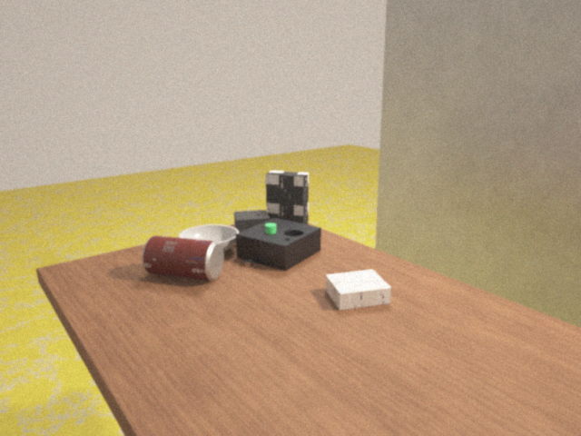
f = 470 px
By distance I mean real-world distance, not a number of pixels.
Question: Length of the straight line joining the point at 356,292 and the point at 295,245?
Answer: about 18 centimetres

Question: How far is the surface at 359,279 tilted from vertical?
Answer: about 90°

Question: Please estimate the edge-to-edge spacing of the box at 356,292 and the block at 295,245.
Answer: about 10 centimetres

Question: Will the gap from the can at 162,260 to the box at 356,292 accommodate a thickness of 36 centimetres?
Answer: no

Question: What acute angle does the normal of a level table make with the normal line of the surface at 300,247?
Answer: about 90°

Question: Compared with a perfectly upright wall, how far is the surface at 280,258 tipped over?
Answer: about 0°

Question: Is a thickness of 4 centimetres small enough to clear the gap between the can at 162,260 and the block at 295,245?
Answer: yes

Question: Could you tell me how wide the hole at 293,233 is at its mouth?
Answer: about 4 centimetres

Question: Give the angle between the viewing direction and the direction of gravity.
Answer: about 73°

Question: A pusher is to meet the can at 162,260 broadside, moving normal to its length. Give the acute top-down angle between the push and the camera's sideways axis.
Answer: about 74°

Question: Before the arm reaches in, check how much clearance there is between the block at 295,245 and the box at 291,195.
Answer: about 5 centimetres

